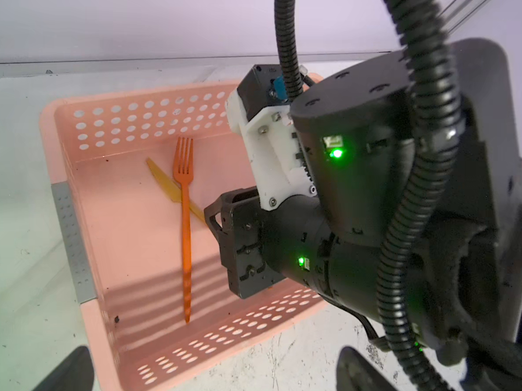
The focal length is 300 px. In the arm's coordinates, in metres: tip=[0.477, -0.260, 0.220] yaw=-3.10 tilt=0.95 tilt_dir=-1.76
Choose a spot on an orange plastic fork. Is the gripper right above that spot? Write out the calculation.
Orange plastic fork: at (183, 162)
Spot straight below the gripper: (147, 356)
Offset right in the image ≈ 0.020 m
Offset up in the image ≈ 0.179 m
Image right, in the arm's axes = (cos(yaw), sin(yaw)) = (cos(-3.10), sin(-3.10)) = (-0.999, -0.042)
Image up, in the arm's axes = (-sin(yaw), cos(yaw)) = (0.042, -0.999)
Move = offset right × image right + offset up × image up = 0.020 × (-0.999, -0.042) + 0.179 × (0.042, -0.999) = (-0.012, -0.180) m
New position = tip + move = (0.477, -0.260) + (-0.012, -0.180) = (0.465, -0.440) m
Distance to move = √((-0.012)² + (-0.180)²) = 0.180 m
Lined up (within 0.02 m)? 0.180 ≥ 0.02, so no
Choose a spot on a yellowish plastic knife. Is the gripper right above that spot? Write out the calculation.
Yellowish plastic knife: at (171, 187)
Spot straight below the gripper: (147, 356)
Offset right in the image ≈ 0.009 m
Offset up in the image ≈ 0.151 m
Image right, in the arm's axes = (cos(yaw), sin(yaw)) = (cos(-3.10), sin(-3.10)) = (-0.999, -0.042)
Image up, in the arm's axes = (-sin(yaw), cos(yaw)) = (0.042, -0.999)
Move = offset right × image right + offset up × image up = 0.009 × (-0.999, -0.042) + 0.151 × (0.042, -0.999) = (-0.003, -0.151) m
New position = tip + move = (0.477, -0.260) + (-0.003, -0.151) = (0.474, -0.411) m
Distance to move = √((-0.003)² + (-0.151)²) = 0.151 m
Lined up (within 0.02 m)? 0.151 ≥ 0.02, so no
